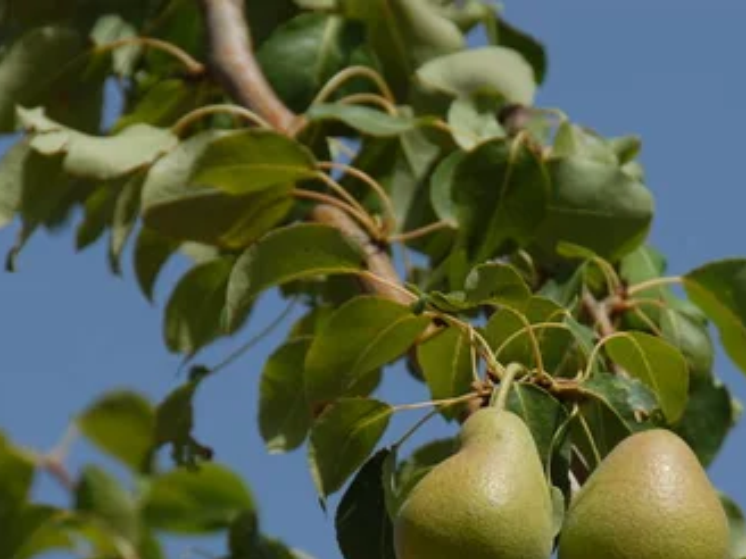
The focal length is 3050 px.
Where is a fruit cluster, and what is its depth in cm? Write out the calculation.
Location: (599, 539)
Edges: (396, 514), (726, 553)
Apparent size = √((726 - 396)² + (553 - 514)²) = 332 px
Real size ≈ 12.3 cm
Depth = focal length · real size / apparent size = 3050 · 12.3 / 332 = 113.0 cm
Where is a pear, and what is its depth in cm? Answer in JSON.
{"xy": [644, 544], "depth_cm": 111.5}
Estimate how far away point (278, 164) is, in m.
1.557
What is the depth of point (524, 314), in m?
1.323
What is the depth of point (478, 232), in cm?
155.2
